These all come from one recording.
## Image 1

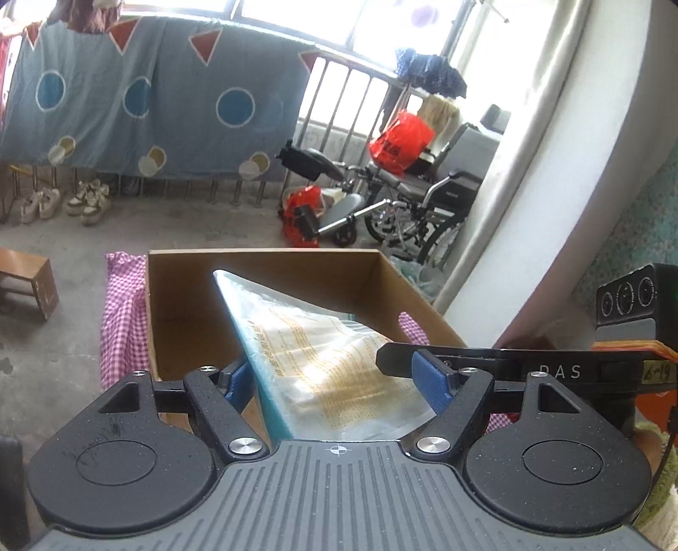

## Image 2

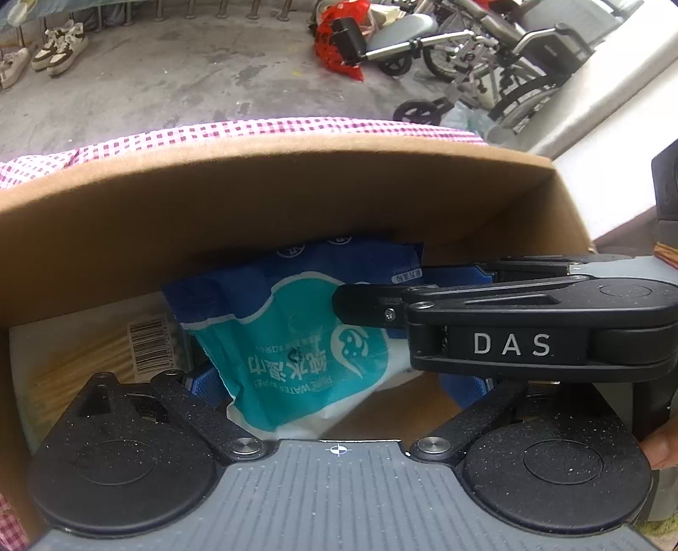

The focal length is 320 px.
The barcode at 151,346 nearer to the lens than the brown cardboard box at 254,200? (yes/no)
No
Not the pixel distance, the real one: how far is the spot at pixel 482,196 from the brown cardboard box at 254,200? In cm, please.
13.9
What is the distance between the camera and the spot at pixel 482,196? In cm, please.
17.8
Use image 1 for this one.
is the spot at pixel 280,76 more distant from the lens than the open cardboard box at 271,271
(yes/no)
Yes
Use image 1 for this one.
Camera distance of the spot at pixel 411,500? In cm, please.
4.4
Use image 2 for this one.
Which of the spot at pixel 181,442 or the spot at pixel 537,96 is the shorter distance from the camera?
spot at pixel 181,442
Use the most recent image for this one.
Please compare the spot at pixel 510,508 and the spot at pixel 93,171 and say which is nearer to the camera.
spot at pixel 510,508
